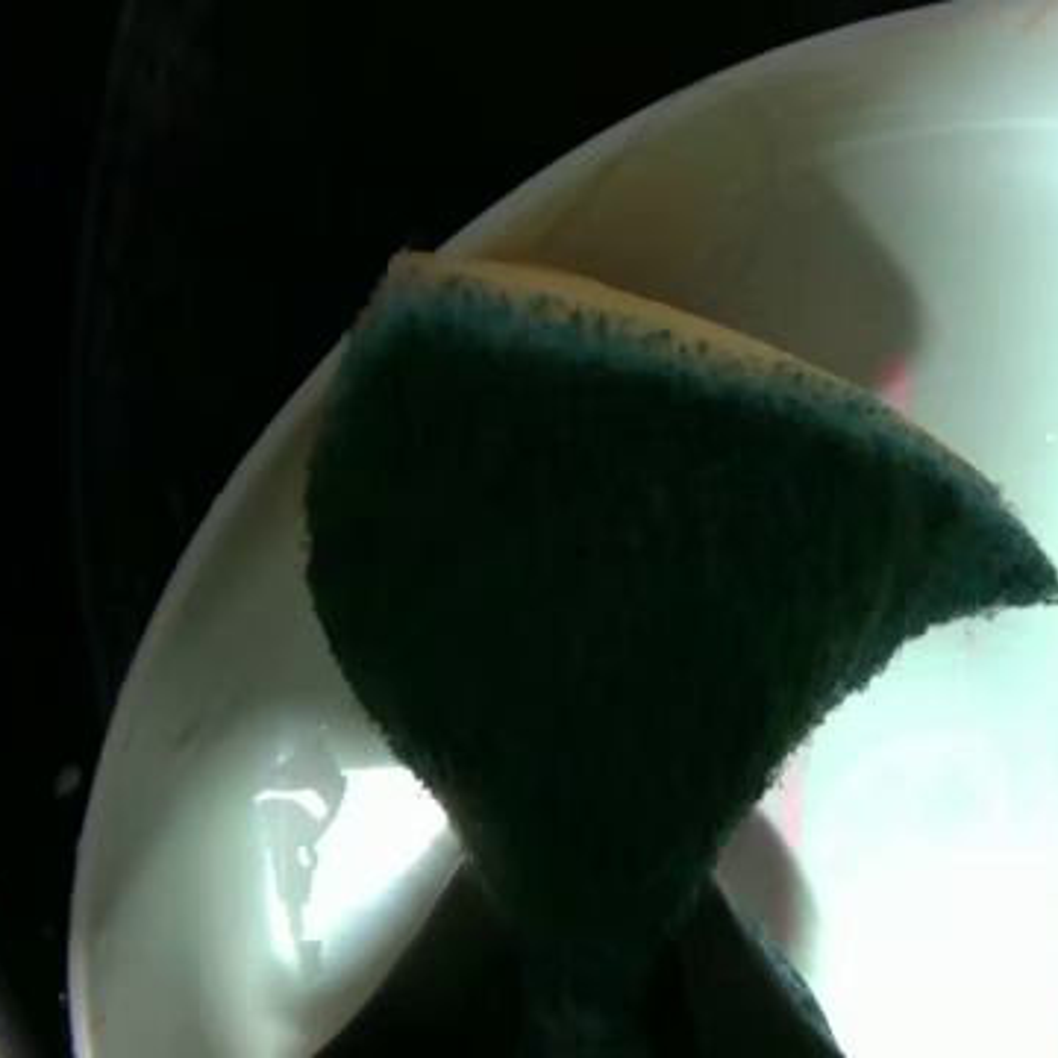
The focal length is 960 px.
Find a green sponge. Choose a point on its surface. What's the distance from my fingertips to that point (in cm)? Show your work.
Where the fingertips would meet: at (575, 869), depth ≈ 9.5 cm
Green sponge: at (645, 533), depth ≈ 7.0 cm
Ahead = object depth − fingertip depth = 7.0 − 9.5 = -2.5 cm
Right of the fingertips ≈ 0.5 cm
Down from the fingertips ≈ -3.4 cm
Total distance = √(ahead² + right² + down²) = √((-2.5)² + 0.5² + (-3.4)²) = 4.2 cm
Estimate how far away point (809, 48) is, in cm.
8.6
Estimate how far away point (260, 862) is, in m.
0.10
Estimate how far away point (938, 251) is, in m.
0.10
